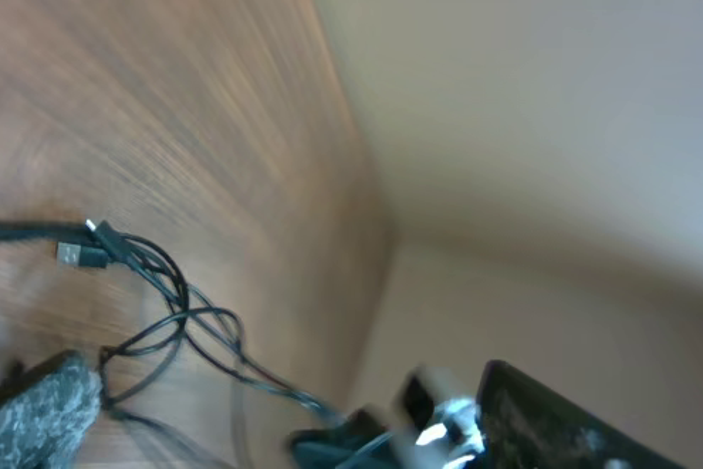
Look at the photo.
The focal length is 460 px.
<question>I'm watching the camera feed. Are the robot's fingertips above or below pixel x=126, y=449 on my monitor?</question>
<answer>above</answer>
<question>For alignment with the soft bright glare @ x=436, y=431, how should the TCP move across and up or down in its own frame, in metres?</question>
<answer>0.106 m right and 0.214 m down</answer>
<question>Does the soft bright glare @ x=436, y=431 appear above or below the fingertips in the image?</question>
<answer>below</answer>
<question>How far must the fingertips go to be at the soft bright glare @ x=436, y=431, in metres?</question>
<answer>0.287 m</answer>
